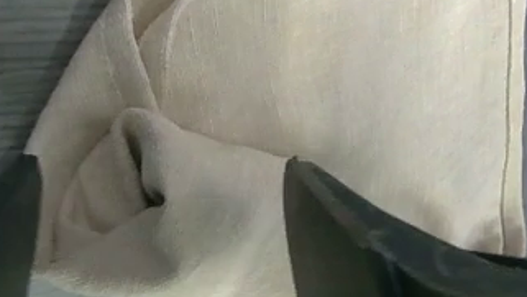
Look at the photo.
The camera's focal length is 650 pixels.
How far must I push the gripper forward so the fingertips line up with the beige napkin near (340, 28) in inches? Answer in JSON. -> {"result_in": 3.0}
